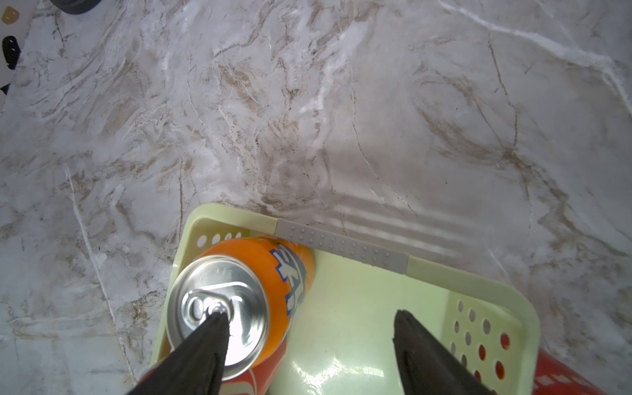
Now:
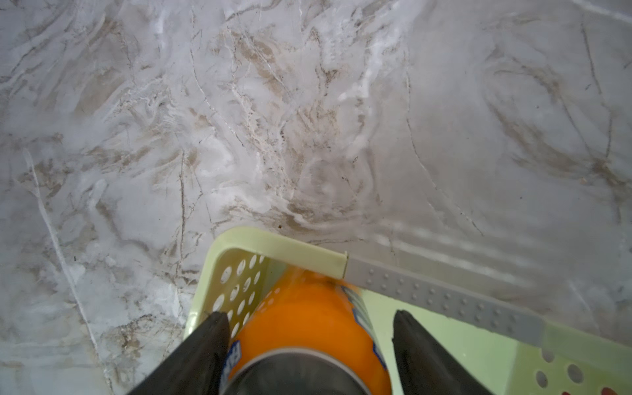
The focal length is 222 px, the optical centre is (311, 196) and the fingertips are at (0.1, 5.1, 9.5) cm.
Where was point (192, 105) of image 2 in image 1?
[189, 122]
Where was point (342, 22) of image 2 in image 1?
[302, 52]
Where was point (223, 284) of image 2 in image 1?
[199, 248]
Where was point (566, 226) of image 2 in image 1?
[484, 204]
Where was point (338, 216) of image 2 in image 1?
[301, 204]
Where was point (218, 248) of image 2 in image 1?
[192, 219]
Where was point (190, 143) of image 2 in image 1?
[187, 152]
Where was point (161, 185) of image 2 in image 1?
[164, 187]
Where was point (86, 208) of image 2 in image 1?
[108, 207]
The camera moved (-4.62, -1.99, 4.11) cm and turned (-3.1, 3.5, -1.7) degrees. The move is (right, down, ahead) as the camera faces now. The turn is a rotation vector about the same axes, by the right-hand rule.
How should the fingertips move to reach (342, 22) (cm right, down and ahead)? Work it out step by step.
Same point in image 1: (302, 52)
Lens distortion: small
Corrected for the turn = (302, 52) rotated by (3.1, -3.5, 1.7) degrees = (292, 33)
Shift in x = 292 - 342 = -50 px
Pixels from centre = 292 - 311 = -19 px
Depth = (focal length * move right - pixels from centre * move ahead) / shift = (222 * (-4.62) - (-19) * 4.11) / (-50) = (-1025.64 - (-78.09)) / (-50) = -947.55 / (-50) = 19.0 cm
Right of the camera ≈ 2.7 cm
Down from the camera ≈ -13.9 cm
Offset = (right, down, depth) - fingertips = (2.7, -13.9, 19.0) - (0.1, 5.1, 9.5) = (2.6, -19.0, 9.5) cm
Between the fingers? no
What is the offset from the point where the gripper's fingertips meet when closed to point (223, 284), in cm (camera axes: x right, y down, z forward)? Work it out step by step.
Same point in image 1: (199, 248)
Lens distortion: small
Corrected for the turn = (199, 248) rotated by (3.1, -3.5, 1.7) degrees = (181, 233)
Shift in y = 233 - 284 = -51 px
Pixels from centre = 233 - 196 = 37 px
Depth = (focal length * move down - pixels from centre * move ahead) / shift = (222 * (-1.99) - 37 * 4.11) / (-51) = (-441.78 - 152.07) / (-51) = -593.85 / (-51) = 11.6 cm
Right of the camera ≈ -4.6 cm
Down from the camera ≈ 4.3 cm
Offset = (right, down, depth) - fingertips = (-4.6, 4.3, 11.6) - (0.1, 5.1, 9.5) = (-4.7, -0.8, 2.1) cm
Between the fingers? no
